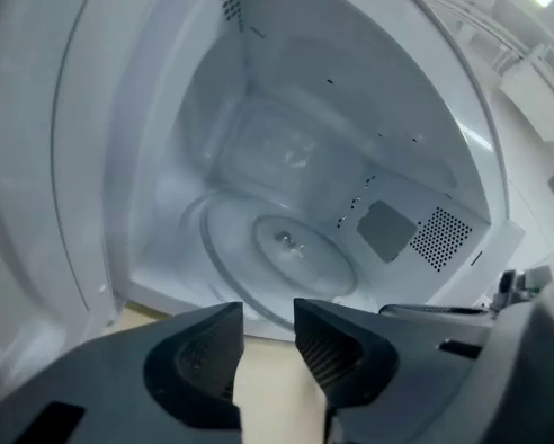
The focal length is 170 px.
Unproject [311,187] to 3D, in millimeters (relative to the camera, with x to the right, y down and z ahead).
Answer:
(69, -68, 332)

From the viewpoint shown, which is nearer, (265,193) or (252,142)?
(252,142)

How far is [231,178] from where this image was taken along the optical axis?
1.024 feet

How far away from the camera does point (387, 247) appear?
0.238 meters

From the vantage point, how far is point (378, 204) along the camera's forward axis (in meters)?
0.267

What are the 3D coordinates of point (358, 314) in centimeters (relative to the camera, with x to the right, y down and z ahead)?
(3.8, 4.3, 6.9)

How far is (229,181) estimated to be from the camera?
1.017ft

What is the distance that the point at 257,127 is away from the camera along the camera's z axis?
0.904 feet

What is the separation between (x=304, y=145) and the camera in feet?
0.968

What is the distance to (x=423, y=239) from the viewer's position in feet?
0.630

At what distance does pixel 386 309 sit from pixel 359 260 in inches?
5.54

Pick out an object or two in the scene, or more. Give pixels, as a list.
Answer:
- turntable plate (283,251)

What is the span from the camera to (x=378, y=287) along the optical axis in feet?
0.768

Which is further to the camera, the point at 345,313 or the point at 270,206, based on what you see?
the point at 270,206

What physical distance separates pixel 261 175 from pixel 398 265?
277mm

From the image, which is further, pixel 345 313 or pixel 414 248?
pixel 414 248

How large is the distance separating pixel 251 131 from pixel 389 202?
0.265 metres

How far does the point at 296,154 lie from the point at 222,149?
13.7 cm
